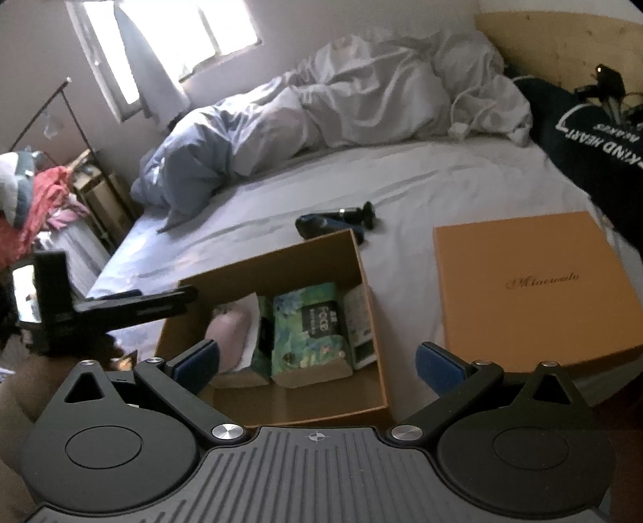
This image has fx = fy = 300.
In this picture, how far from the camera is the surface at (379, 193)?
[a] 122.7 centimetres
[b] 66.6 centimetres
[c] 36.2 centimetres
[b] 66.6 centimetres
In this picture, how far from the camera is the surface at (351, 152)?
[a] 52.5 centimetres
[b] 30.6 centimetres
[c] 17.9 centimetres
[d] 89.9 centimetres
[d] 89.9 centimetres
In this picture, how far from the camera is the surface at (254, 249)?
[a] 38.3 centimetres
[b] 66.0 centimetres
[b] 66.0 centimetres
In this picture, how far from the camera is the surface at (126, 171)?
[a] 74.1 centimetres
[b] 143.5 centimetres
[b] 143.5 centimetres
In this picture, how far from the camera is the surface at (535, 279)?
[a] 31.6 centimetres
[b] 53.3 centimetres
[a] 31.6 centimetres
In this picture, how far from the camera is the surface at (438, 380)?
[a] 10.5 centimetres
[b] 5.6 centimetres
[a] 10.5 centimetres
